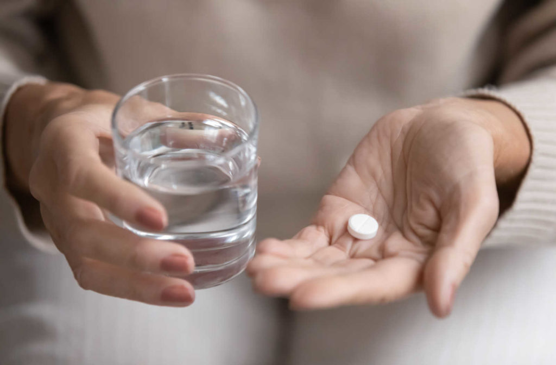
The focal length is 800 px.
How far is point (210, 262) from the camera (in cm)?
39.8
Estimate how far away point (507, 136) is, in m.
0.469
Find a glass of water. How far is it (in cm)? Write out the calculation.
Location: (193, 165)
Opposite edges: (165, 77), (230, 277)
Size in pixels = √((230 - 165)² + (277 - 77)²) = 210 px
Real size ≈ 10.5 cm
Depth = focal length × real size / size in pixels = 800 × 10.5 / 210 = 40.0 cm
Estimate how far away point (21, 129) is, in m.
0.505
